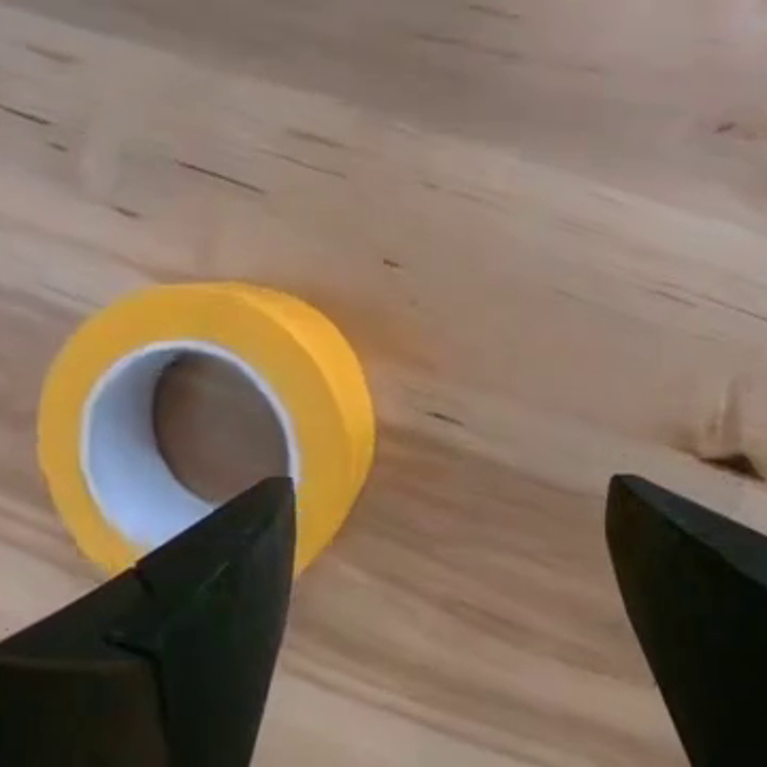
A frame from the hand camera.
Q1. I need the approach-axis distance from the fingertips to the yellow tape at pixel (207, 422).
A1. Estimated 0.043 metres.

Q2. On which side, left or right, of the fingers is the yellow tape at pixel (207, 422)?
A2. The yellow tape at pixel (207, 422)? left.

